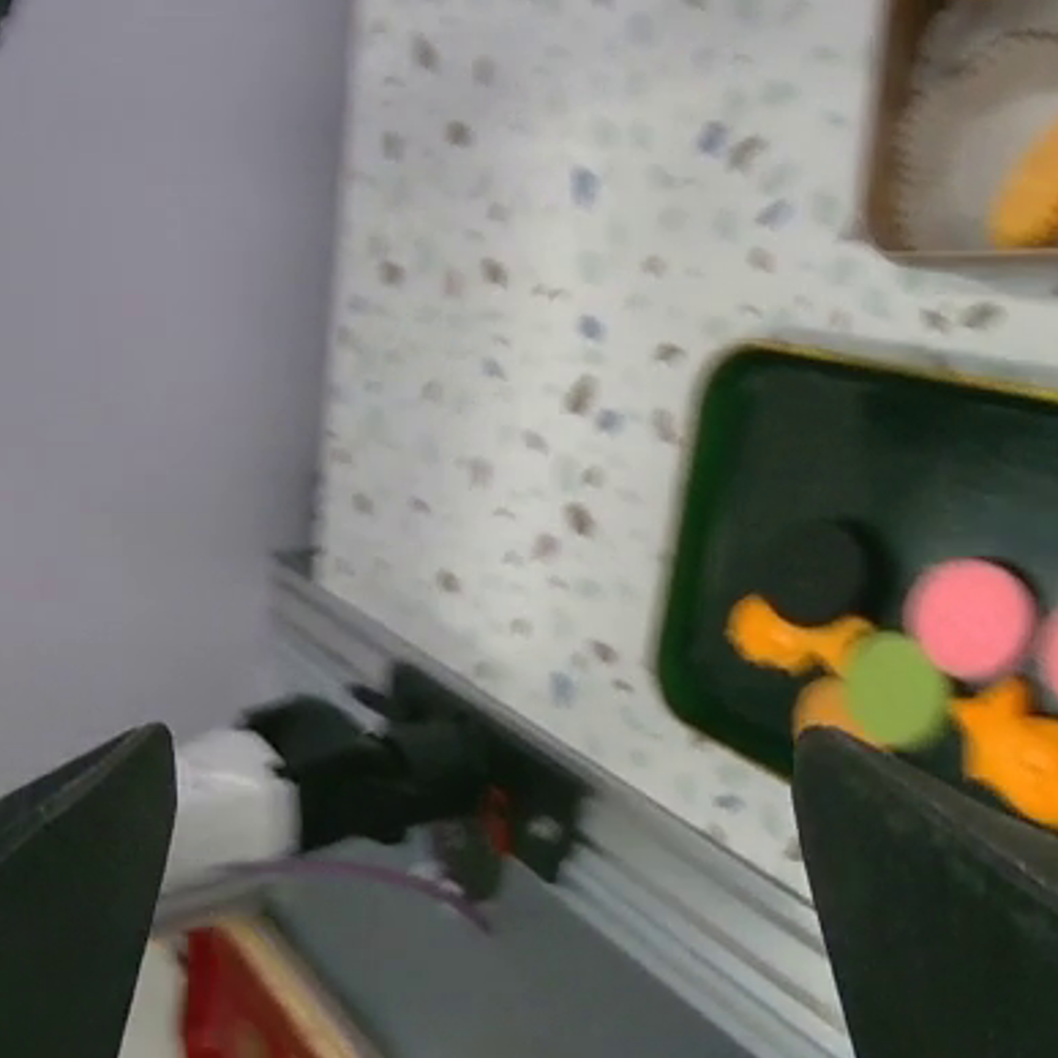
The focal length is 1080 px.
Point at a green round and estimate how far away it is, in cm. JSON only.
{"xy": [898, 696], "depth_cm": 42.7}
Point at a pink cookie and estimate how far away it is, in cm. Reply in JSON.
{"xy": [972, 606], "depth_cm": 39.9}
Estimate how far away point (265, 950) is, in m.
0.902
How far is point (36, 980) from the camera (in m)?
0.103
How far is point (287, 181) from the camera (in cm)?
78.2
